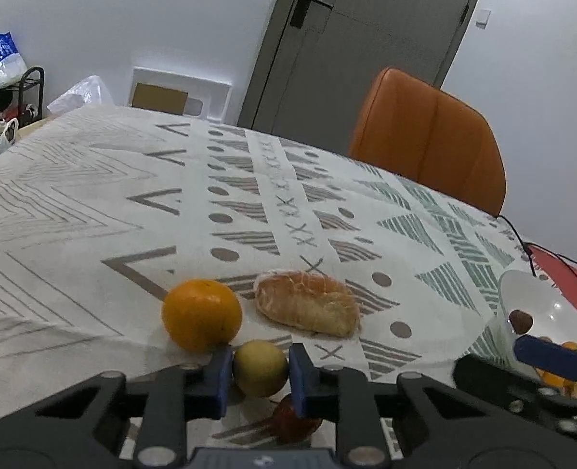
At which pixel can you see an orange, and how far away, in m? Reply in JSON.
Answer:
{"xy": [202, 315], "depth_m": 0.155}

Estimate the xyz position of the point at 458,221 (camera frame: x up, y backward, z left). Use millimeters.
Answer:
(22, -449, -232)

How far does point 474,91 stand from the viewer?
4.425 ft

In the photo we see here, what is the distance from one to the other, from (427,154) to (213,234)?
0.698 meters

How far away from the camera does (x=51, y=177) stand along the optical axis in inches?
9.48

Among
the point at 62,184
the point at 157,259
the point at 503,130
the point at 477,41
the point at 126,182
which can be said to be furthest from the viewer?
the point at 477,41

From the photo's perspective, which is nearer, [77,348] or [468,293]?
[77,348]

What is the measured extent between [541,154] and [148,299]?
1272mm

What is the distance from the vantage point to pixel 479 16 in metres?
1.303

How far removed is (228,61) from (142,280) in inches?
59.00

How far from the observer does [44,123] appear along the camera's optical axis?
1293 mm

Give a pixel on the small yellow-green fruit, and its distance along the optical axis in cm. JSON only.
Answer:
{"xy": [259, 368], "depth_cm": 12.6}

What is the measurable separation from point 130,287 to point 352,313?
0.133 m

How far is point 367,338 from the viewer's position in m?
0.219

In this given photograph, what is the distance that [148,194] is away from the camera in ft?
0.862

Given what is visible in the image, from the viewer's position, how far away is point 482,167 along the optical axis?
0.794 meters

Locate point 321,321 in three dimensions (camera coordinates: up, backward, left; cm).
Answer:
(-5.1, -20.6, -1.9)

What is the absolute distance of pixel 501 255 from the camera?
1.407 ft

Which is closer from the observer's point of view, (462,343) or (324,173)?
(462,343)

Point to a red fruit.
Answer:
(296,422)
